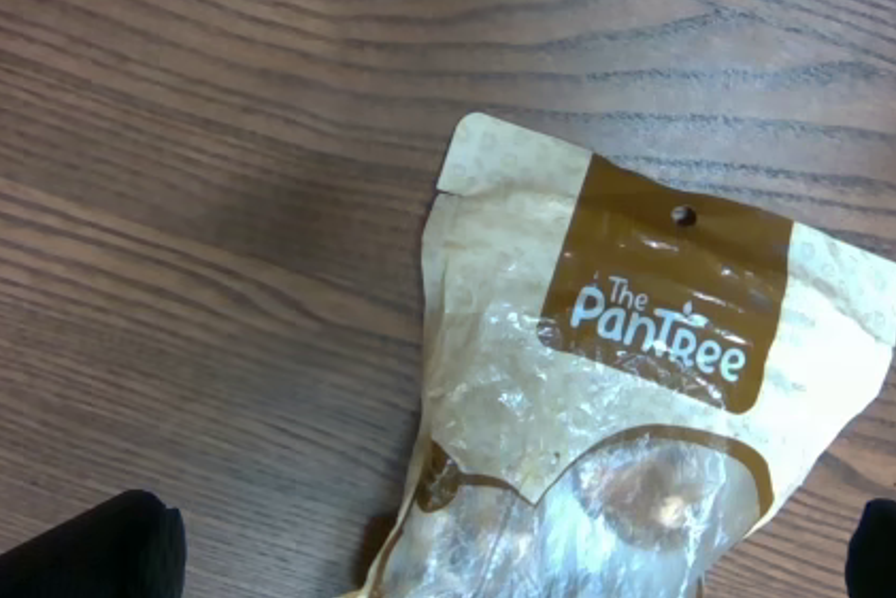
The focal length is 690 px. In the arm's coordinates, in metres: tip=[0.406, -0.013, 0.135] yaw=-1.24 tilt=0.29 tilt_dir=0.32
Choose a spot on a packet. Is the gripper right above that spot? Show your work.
Packet: pixel (662, 328)
Where the gripper would land: (499, 337)
Error right in the image: about 0.049 m
Error up in the image: about 0.003 m
Image right, in the arm's axes = (cos(yaw), sin(yaw)) = (cos(-1.24), sin(-1.24)) = (0.325, -0.946)
Image up, in the arm's axes = (-sin(yaw), cos(yaw)) = (0.946, 0.325)
Move = error right * image right + error up * image up = 0.049 * (0.325, -0.946) + 0.003 * (0.946, 0.325) = (0.019, -0.045) m
New position = tip + move = (0.406, -0.013) + (0.019, -0.045) = (0.425, -0.058) m
Length of the move = sqrt(0.019^2 + (-0.045)^2) = 0.049 m
Lined up (within 0.02 m)? 0.049 >= 0.02, so no
